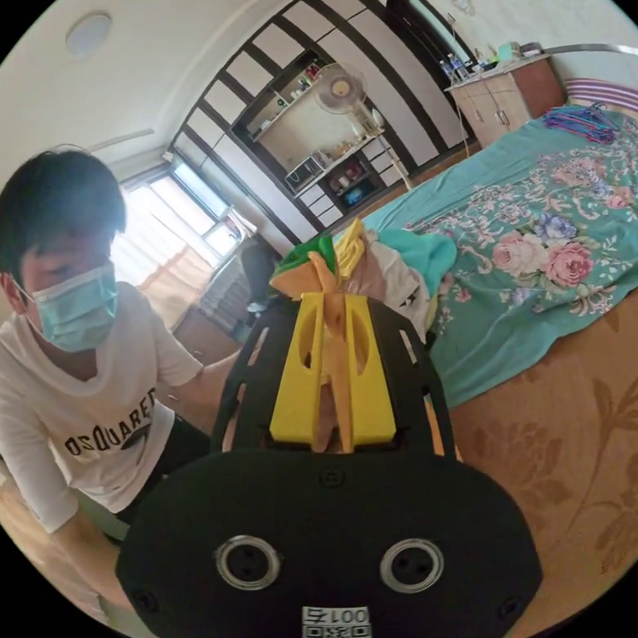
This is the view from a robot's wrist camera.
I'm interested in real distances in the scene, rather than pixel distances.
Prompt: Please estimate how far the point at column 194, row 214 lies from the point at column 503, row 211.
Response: 460.8 cm

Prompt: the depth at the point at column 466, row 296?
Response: 53.5 cm

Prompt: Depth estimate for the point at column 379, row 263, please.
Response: 63.5 cm

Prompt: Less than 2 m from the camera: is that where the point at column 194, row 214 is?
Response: no

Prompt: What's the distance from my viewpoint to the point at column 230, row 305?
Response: 290.0 cm

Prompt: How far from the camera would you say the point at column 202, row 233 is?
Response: 371.8 cm

